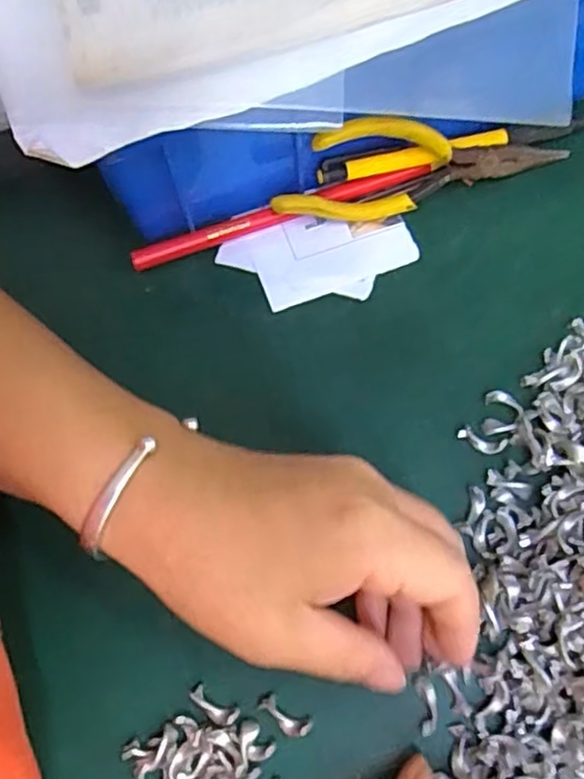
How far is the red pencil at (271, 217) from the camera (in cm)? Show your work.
Edges: (132, 263), (423, 166)
Actual size parallel to the image plane ≈ 14.6 cm
Size in the image = √((423 − 132)² + (263 − 166)²) = 307 px
Focal length ≈ 680 px
Depth = focal length × actual size ÷ size in the image = 680 × 14.6 ÷ 307 = 32.3 cm
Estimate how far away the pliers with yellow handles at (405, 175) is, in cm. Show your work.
Edges: (270, 209), (568, 153)
Actual size parallel to the image plane ≈ 13.7 cm
Size in the image = √((568 − 270)² + (209 − 153)²) = 303 px
Depth = focal length × actual size ÷ size in the image = 680 × 13.7 ÷ 303 = 30.7 cm
